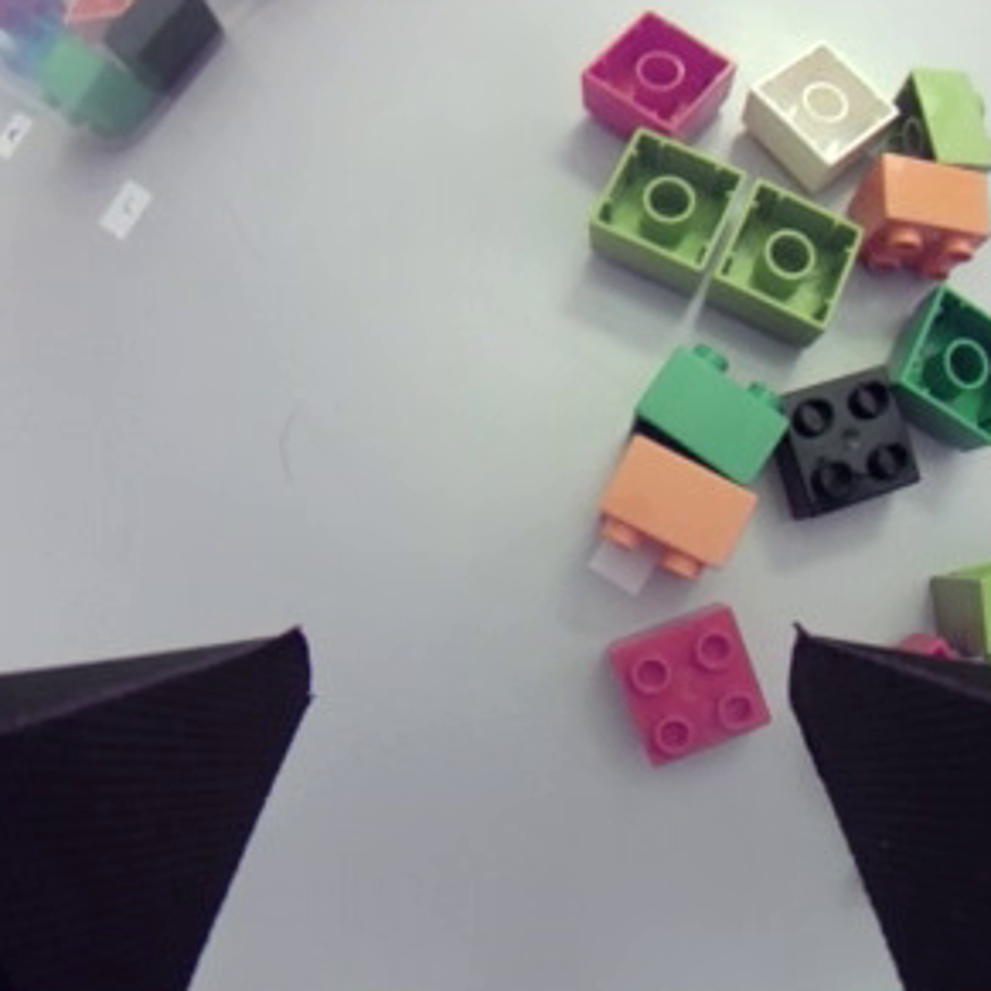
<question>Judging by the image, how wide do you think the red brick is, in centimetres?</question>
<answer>approx. 3.1 centimetres</answer>
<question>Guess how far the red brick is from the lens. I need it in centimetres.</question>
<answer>approx. 17.7 centimetres</answer>
